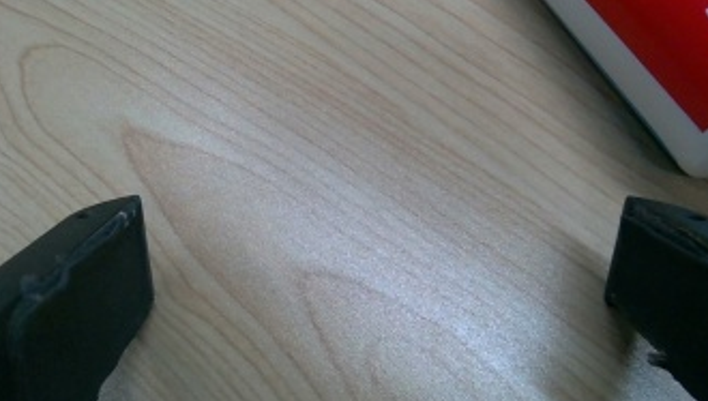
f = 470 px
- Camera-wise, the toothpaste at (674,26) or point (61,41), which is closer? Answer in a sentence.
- Of the toothpaste at (674,26) and point (61,41), the lower depth value goes to the toothpaste at (674,26).
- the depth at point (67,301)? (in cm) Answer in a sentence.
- In this image, the depth of point (67,301) is roughly 6.0 centimeters.
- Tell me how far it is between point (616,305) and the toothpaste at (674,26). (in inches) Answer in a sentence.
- The actual distance between point (616,305) and the toothpaste at (674,26) is close to 2.2 inches.
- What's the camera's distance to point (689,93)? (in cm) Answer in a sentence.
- From where the picture was taken, point (689,93) is about 9.3 centimeters away.
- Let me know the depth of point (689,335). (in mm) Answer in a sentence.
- Point (689,335) is at a depth of 70 millimeters.
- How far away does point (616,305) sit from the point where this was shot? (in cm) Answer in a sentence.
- In this image, the depth of point (616,305) is roughly 9.4 centimeters.
